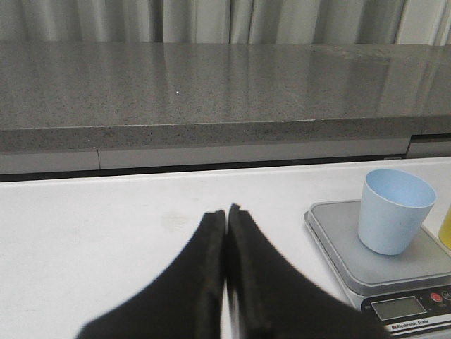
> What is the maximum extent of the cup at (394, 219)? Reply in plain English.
The physical length of the cup at (394, 219) comes to roughly 101mm.
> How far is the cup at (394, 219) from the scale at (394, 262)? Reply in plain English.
The scale at (394, 262) lies at a distance from the cup at (394, 219) of about 60mm.
